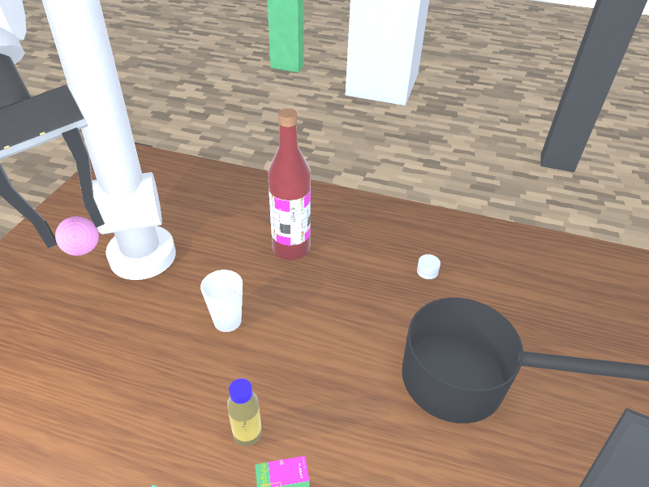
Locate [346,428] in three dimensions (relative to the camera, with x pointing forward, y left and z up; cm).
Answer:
(78.9, -3.3, -27.5)

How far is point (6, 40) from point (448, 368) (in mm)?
733

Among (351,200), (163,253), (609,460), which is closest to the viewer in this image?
(609,460)

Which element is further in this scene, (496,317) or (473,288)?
(473,288)

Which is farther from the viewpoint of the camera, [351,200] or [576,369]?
[351,200]

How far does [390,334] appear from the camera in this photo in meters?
0.914

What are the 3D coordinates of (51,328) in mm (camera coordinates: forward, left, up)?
(908, 467, -145)

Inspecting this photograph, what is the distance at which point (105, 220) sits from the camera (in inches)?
35.30

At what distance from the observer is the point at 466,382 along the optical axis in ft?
2.771

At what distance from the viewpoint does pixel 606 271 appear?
103.7cm

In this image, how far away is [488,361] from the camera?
2.869ft

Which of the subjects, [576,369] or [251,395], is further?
[576,369]

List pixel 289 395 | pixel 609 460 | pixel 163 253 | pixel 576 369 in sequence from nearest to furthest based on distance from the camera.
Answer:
pixel 609 460, pixel 576 369, pixel 289 395, pixel 163 253

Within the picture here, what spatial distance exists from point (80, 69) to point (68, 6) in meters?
0.085

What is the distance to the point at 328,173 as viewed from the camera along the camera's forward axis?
256.5 cm

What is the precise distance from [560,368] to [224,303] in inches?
20.19

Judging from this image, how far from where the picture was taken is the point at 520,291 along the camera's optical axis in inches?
39.11

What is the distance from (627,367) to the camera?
2.414 ft

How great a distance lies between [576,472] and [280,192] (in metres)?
0.624

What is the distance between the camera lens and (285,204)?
0.944m

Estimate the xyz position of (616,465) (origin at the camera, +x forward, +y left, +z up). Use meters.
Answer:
(0.623, -0.344, -0.261)

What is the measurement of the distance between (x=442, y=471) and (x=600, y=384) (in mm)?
313

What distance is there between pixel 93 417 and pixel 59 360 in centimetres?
13.1
